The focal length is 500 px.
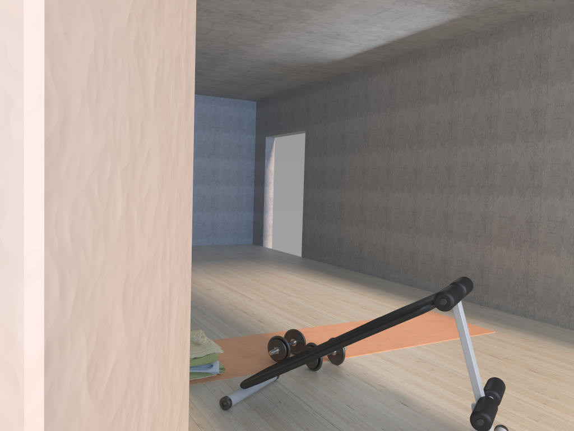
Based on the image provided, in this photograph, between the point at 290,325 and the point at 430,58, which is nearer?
the point at 290,325

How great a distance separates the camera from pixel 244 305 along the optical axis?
188 inches

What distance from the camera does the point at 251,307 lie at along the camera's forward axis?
4.69m

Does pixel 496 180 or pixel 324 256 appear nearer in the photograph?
pixel 496 180

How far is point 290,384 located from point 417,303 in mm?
1076

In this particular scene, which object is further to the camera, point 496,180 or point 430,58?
point 430,58

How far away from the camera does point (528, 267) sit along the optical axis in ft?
15.0

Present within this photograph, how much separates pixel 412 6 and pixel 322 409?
3.50 m

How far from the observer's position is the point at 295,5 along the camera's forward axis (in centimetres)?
446

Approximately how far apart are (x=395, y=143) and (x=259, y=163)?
3847 mm

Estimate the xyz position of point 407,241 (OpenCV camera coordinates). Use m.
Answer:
(1.45, 0.31, 5.98)

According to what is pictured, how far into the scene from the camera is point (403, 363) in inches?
130

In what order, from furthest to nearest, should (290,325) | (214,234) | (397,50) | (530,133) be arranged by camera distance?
(214,234) → (397,50) → (530,133) → (290,325)

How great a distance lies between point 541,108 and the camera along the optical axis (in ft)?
14.6

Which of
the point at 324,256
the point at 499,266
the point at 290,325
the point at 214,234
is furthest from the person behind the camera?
the point at 214,234

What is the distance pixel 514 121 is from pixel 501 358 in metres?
2.35

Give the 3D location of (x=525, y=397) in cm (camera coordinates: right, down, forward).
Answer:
(135, 103, 281)

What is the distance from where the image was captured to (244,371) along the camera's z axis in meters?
3.07

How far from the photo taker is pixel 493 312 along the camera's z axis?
476 cm

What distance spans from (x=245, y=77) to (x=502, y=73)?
3858 mm

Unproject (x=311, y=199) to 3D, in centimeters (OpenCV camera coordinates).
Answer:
(39, -25, 788)

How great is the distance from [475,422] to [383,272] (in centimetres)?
445

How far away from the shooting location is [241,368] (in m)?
3.11
